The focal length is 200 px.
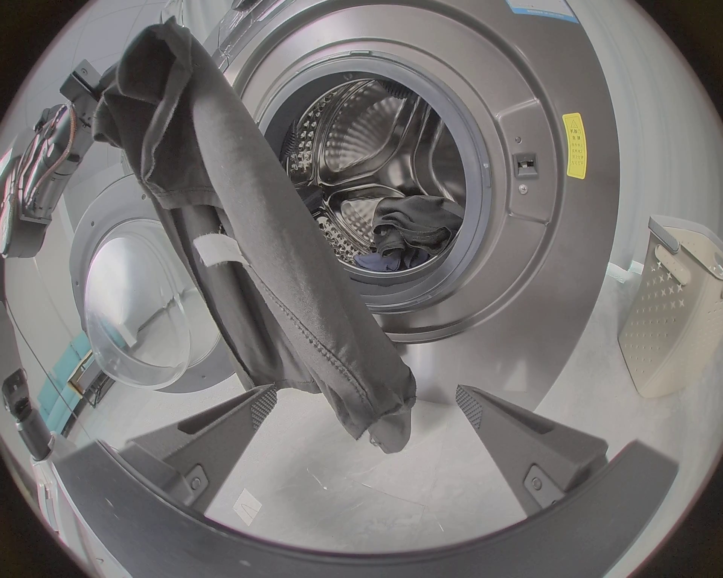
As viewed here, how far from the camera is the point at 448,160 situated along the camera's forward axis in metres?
0.354

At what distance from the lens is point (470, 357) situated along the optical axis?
0.872 feet

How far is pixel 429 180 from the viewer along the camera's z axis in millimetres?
389

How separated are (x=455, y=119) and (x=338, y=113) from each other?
438mm

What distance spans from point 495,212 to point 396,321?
0.663ft

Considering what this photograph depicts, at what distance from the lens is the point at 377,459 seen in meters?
0.339

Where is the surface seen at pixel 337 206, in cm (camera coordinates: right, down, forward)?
(-7.5, -24.7, 56.6)

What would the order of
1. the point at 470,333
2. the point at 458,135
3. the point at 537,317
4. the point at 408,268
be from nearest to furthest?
the point at 458,135
the point at 537,317
the point at 470,333
the point at 408,268

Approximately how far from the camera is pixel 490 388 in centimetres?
29.1

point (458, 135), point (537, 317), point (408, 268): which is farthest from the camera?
point (408, 268)

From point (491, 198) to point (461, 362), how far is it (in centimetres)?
24.6

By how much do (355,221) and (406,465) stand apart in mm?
623

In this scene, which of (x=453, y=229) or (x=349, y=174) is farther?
(x=349, y=174)

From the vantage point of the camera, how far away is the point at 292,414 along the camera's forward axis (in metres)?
0.493

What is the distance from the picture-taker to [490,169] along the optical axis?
13.4 centimetres

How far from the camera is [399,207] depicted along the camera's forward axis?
0.307 m

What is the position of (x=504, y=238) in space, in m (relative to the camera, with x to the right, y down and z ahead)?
(0.140, -0.049, 0.163)

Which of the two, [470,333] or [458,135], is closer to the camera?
[458,135]

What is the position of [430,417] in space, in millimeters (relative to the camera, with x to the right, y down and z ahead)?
(157, 298, 386)

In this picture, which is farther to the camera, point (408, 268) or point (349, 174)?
point (349, 174)

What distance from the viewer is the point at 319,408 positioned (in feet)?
1.619

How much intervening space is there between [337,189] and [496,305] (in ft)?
1.648

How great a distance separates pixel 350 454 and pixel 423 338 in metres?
0.338
